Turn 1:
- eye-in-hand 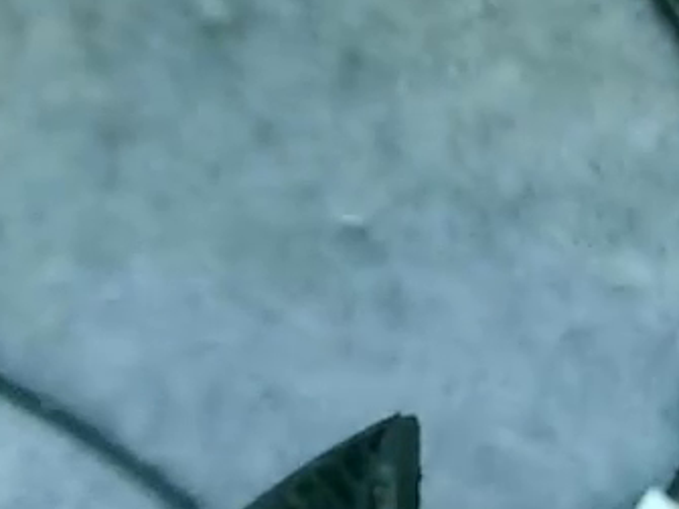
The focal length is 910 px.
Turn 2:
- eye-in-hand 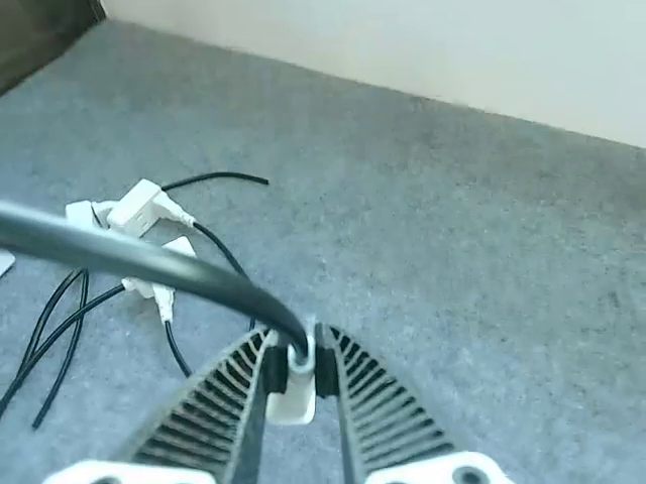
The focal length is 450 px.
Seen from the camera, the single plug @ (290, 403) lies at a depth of 0.127 meters.
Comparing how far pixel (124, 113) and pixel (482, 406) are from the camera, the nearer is pixel (482, 406).
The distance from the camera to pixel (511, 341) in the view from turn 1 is 0.135 meters.
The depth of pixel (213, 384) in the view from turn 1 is 0.157 meters.
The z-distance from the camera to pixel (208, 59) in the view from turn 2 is 0.549 meters.
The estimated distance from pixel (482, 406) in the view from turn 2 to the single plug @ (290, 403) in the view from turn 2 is 0.184 meters.
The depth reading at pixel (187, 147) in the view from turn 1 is 0.156 meters.
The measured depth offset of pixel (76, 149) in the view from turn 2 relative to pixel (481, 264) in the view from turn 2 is 0.130 meters.
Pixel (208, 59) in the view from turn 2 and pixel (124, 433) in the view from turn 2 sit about 0.431 meters from each other.
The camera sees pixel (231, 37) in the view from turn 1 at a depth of 0.152 meters.
